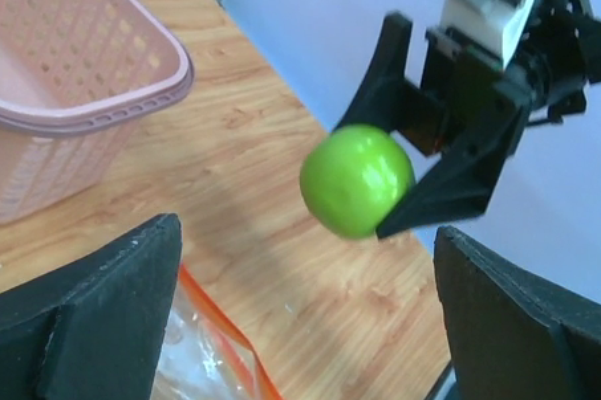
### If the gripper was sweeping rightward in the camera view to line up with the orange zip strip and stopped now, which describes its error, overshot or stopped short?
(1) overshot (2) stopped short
1

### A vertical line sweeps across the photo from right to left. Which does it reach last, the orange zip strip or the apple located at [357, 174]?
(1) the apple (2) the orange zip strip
2

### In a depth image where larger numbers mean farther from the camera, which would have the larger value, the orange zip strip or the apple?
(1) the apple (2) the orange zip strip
2

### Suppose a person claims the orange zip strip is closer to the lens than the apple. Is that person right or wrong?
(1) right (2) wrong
2

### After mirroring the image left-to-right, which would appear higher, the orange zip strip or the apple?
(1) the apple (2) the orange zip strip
1

